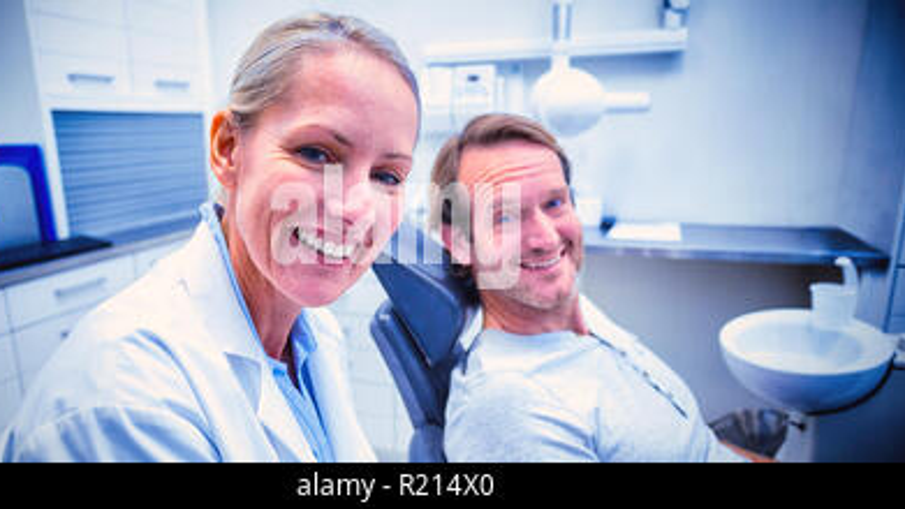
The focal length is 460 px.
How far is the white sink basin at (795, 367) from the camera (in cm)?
75.8
